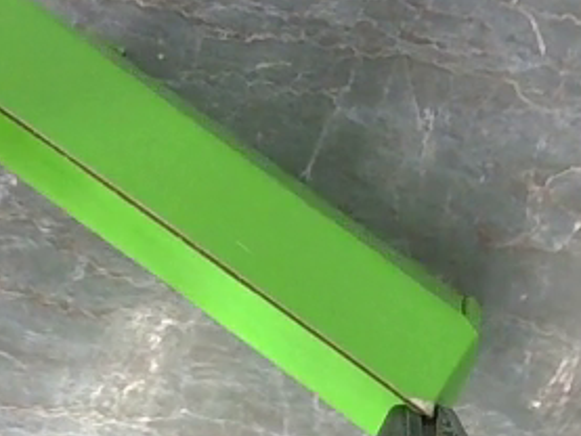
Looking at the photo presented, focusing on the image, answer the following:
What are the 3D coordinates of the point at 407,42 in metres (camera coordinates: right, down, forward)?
(0.033, -0.048, 0.232)

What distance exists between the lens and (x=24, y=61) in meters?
0.161

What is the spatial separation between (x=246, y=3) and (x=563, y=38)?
88 millimetres

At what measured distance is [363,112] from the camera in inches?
9.24

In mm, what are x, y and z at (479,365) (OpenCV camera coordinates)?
(53, 42, 226)

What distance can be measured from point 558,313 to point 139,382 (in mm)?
124

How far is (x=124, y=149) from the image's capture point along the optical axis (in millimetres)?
154

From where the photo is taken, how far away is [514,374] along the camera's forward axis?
22.4 centimetres

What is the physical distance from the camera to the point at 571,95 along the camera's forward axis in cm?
22.2

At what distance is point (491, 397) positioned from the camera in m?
0.225

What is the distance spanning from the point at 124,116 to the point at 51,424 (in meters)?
0.131

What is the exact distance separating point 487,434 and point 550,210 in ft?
0.218

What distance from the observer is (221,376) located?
0.243 m

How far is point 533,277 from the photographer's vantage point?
0.733 ft

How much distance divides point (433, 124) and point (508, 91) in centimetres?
2.3

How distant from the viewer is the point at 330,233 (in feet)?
0.505

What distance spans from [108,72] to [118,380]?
0.375 feet

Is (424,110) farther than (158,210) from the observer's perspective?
Yes

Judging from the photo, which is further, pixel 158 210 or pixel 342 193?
pixel 342 193

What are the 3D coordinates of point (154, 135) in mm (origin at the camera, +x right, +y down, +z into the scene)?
(-24, -15, 158)
